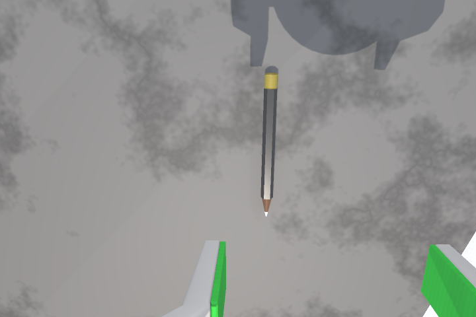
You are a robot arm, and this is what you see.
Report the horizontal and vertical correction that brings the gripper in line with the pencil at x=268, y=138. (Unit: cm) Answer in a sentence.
Lining the jaws up with the pencil at x=268, y=138 requires a translation of 1.3 cm left and 1.4 cm up.
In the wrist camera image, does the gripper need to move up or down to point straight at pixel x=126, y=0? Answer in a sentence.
Aiming the end effector at pixel x=126, y=0 requires, in the camera image, a move up.
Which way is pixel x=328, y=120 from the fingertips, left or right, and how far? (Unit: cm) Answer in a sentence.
To line the gripper up with pixel x=328, y=120, it needs to move 2.7 cm right.
